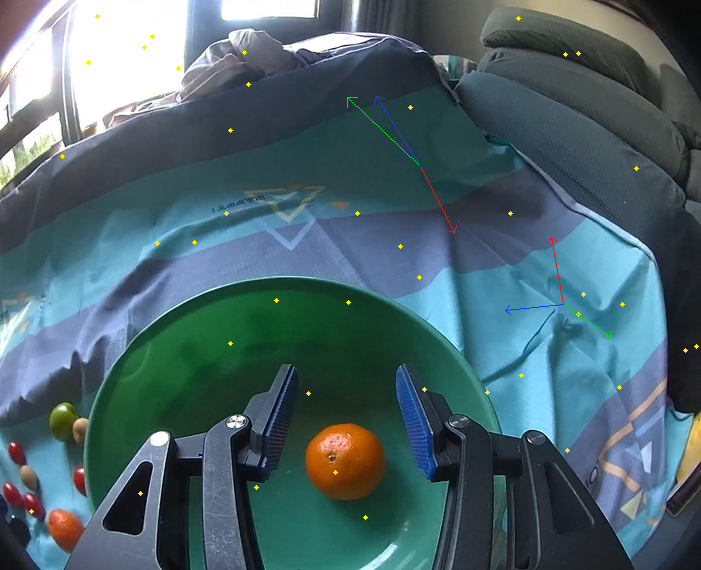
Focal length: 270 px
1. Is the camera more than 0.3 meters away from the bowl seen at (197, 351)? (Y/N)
N
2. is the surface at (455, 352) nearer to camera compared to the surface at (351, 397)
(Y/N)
Y
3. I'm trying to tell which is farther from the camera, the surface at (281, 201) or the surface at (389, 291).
The surface at (281, 201) is farther.
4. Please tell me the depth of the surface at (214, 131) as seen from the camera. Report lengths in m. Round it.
The surface at (214, 131) sits about 0.38 meters away.
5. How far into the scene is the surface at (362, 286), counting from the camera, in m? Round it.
About 0.27 meters from the camera.
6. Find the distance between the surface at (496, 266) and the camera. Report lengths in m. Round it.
0.33 meters from the camera.
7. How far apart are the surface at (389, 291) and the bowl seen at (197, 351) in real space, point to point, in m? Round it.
The distance is about 0.19 meters.
